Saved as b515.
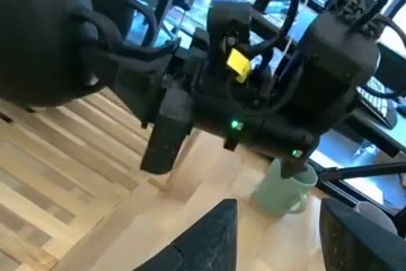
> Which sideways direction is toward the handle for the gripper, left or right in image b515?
Left.
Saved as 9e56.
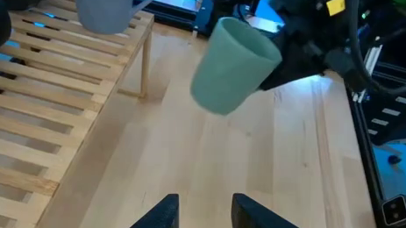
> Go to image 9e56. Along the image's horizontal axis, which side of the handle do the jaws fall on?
Right.
